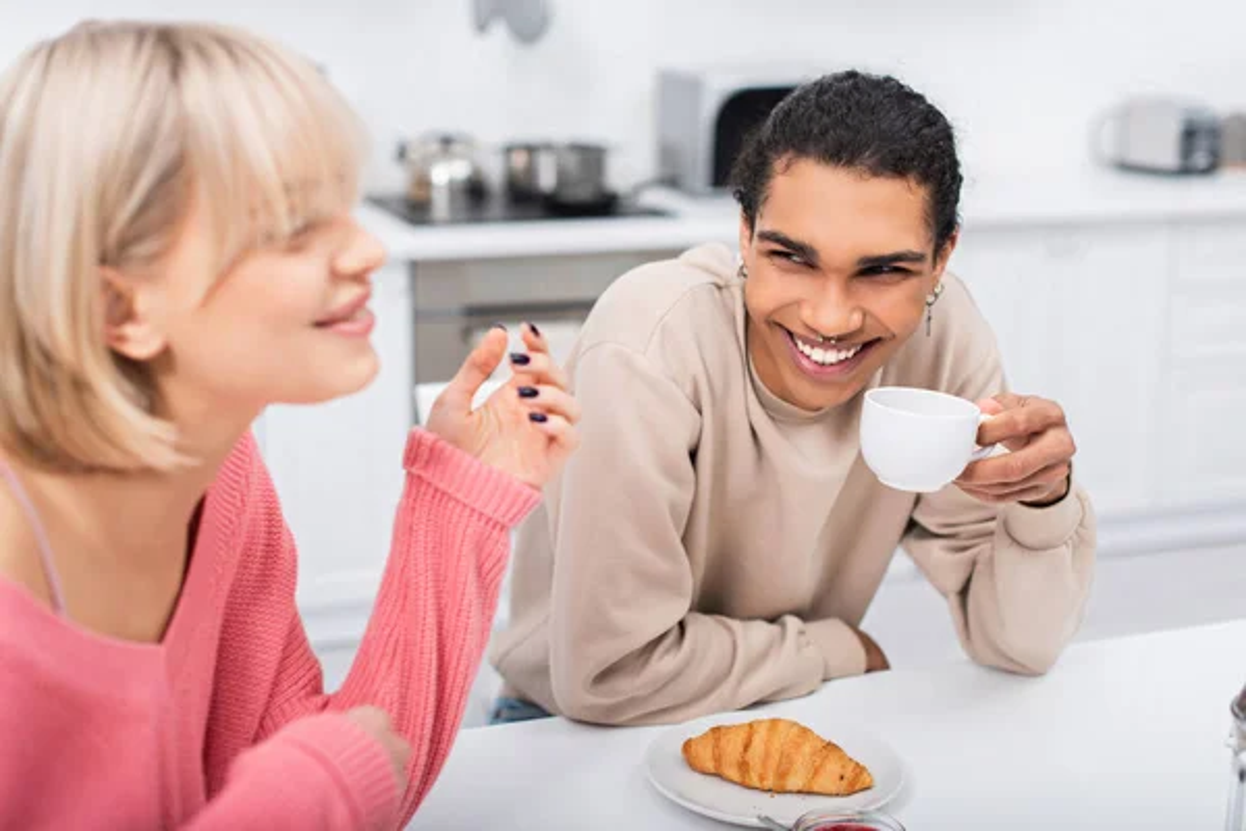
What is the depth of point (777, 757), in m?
1.252
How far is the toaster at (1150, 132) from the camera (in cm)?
405.5
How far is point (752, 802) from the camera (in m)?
1.236
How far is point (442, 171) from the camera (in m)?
3.531
